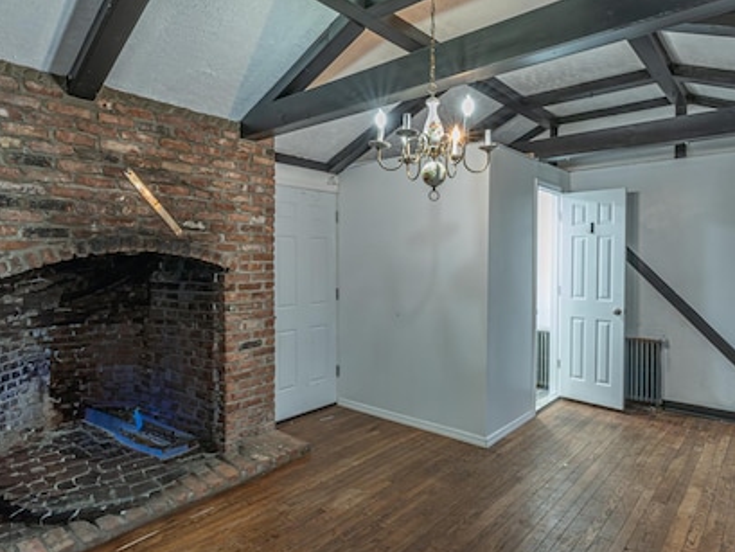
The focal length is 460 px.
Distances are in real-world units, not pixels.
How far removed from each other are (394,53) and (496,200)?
129cm

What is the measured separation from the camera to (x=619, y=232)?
3999 mm

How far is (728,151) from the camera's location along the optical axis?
365 cm

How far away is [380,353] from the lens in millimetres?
4240

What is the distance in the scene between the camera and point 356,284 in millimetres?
4439

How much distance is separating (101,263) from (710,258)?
16.4 feet

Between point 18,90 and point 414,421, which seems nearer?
point 18,90

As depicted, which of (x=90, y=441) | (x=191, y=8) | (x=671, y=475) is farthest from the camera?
(x=90, y=441)

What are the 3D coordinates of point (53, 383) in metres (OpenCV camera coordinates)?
(-2.27, 0.79, 3.71)

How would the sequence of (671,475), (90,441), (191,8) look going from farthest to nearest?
(90,441), (671,475), (191,8)

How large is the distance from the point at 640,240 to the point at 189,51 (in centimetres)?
404

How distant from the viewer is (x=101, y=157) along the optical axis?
2.78m

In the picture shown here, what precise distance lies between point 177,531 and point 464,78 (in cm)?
278

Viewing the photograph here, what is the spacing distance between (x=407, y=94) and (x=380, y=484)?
2.37m

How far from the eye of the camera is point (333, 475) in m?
3.13

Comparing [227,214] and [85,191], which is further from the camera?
[227,214]

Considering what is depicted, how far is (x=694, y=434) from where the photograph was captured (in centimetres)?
349

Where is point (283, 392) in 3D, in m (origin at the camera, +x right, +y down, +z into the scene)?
(-0.71, 1.03, 4.21)

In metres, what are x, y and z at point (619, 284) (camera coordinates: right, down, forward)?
(2.37, 0.08, 4.02)

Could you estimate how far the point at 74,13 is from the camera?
7.54 feet

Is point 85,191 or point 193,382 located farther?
point 193,382

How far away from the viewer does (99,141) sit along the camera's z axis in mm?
2767

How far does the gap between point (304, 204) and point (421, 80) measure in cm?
228
